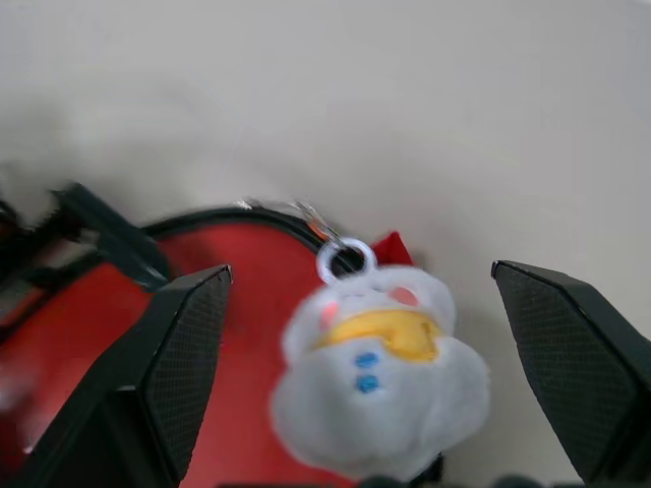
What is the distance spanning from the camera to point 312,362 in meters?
0.116

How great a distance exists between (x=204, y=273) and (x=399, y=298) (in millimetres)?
65

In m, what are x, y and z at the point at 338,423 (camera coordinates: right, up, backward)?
(0.005, -0.048, -0.107)

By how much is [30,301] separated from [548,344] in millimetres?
197

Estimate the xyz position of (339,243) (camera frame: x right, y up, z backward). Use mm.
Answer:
(8, 1, -170)

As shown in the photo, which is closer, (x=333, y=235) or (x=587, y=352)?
(x=587, y=352)

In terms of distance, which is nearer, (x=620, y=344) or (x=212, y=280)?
(x=620, y=344)

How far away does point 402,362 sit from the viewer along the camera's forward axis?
0.112 meters

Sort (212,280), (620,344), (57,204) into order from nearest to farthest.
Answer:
1. (620,344)
2. (212,280)
3. (57,204)

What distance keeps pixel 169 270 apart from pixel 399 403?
9.0cm

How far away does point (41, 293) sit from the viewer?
0.573 ft

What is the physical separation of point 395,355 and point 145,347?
0.232 ft

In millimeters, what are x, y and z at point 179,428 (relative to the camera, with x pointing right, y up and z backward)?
(-25, -32, -69)

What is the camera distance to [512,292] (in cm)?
9.8

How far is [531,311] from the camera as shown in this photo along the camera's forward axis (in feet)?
0.288

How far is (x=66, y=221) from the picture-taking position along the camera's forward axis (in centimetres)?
16.1

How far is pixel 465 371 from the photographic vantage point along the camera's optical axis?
0.376ft

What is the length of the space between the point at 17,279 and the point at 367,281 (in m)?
0.139

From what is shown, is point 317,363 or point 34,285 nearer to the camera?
point 317,363

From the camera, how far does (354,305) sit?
0.420 ft

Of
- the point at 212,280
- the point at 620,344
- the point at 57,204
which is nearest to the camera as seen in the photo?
the point at 620,344

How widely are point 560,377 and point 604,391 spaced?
12mm

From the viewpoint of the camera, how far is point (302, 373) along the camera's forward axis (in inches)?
4.55
